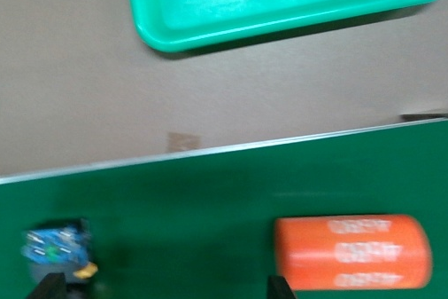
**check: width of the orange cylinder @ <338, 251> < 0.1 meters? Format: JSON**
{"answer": true}

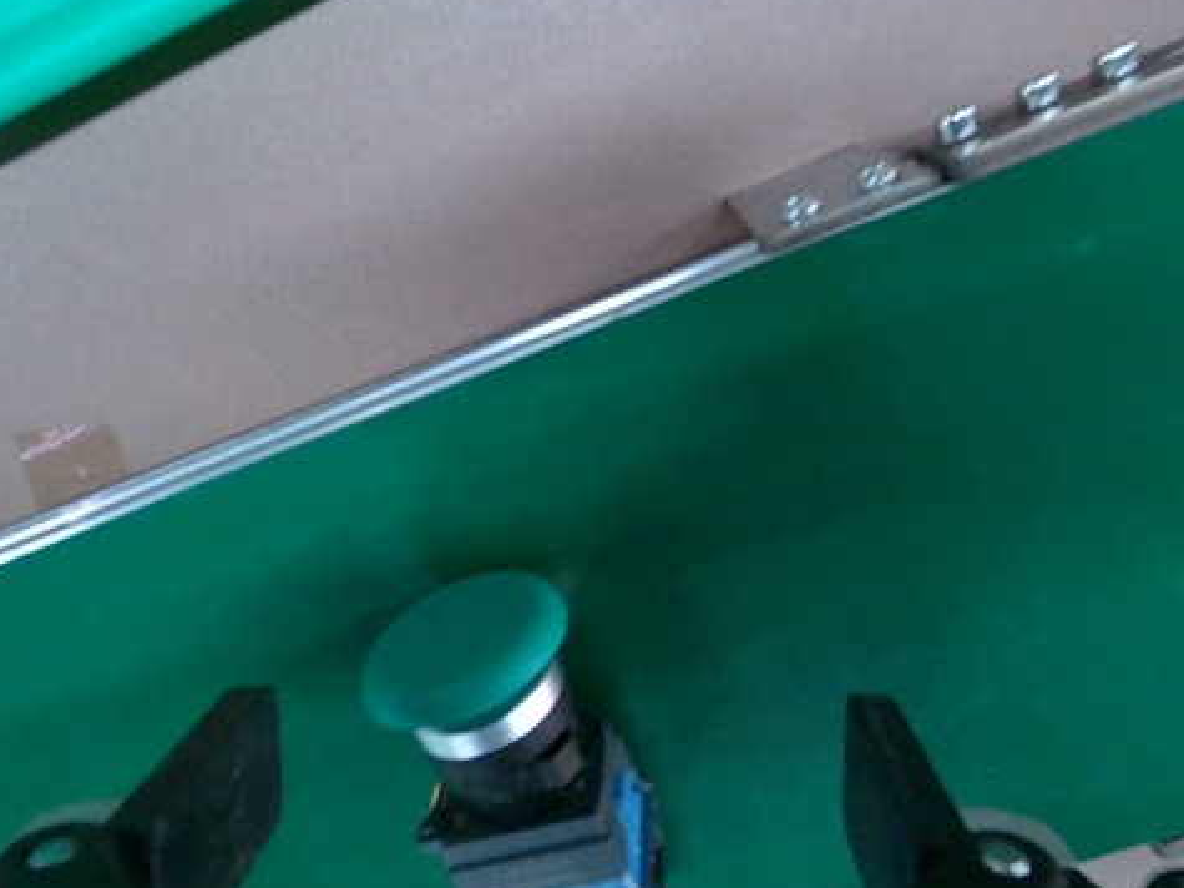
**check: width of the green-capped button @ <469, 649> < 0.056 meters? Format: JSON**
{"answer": true}

